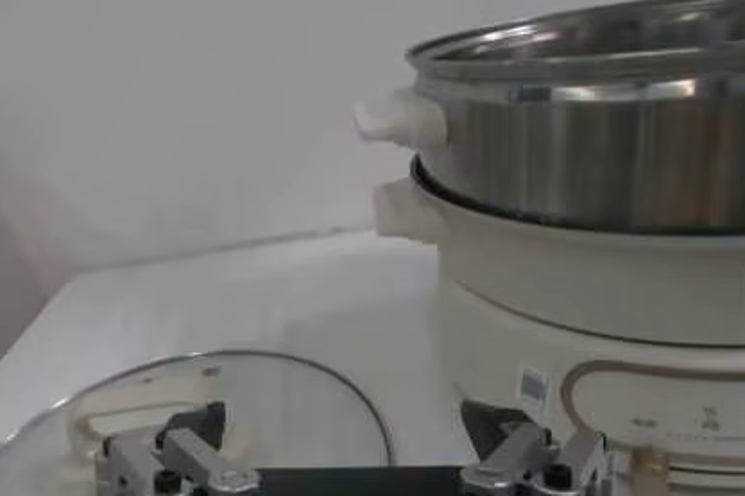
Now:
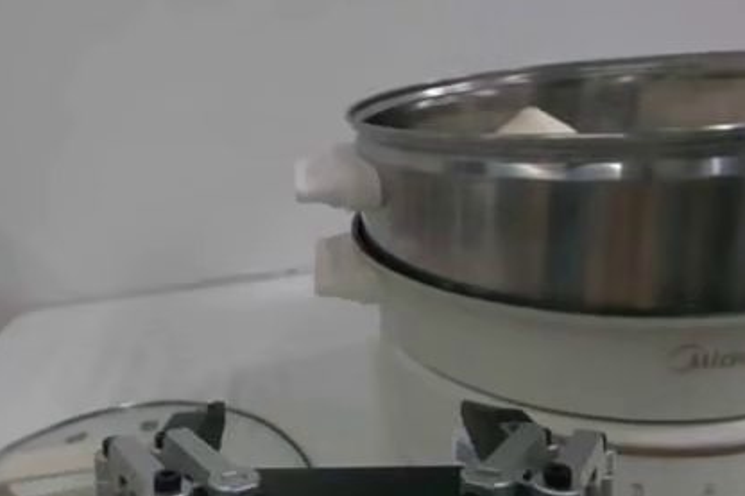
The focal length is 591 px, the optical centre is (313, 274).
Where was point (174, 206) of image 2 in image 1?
[223, 165]
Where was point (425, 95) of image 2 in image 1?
[486, 39]
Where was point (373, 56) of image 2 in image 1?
[419, 4]
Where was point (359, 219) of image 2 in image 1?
[417, 161]
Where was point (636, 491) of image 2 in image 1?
[709, 416]
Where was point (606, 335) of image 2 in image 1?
[678, 258]
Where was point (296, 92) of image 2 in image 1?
[341, 45]
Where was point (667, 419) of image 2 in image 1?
[739, 343]
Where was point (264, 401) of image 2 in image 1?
[321, 348]
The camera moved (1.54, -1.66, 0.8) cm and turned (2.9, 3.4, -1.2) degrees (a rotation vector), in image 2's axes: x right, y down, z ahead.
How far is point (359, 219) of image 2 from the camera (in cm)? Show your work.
In image 1: (417, 161)
Lens distortion: small
With the camera's turn undone = (417, 161) rotated by (-2.9, -3.4, 1.2) degrees = (382, 194)
Disparity in y = 194 − 219 = -25 px
Pixels from centre = 194 − 274 = -80 px
Depth = (focal length × move down − pixels from centre × move ahead) ÷ disparity = (591 × (-1.66) − (-80) × 0.8) ÷ (-25) = (-981.06 − (-64)) ÷ (-25) = -917.06 ÷ (-25) = 36.7 cm
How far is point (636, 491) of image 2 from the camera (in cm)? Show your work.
In image 1: (709, 416)
Lens distortion: small
With the camera's turn undone = (709, 416) rotated by (-2.9, -3.4, 1.2) degrees = (662, 450)
Disparity in y = 450 − 491 = -41 px
Pixels from centre = 450 − 274 = 176 px
Depth = (focal length × move down − pixels from centre × move ahead) ÷ disparity = (591 × (-1.66) − 176 × 0.8) ÷ (-41) = (-981.06 − 140.8) ÷ (-41) = -1121.86 ÷ (-41) = 27.4 cm
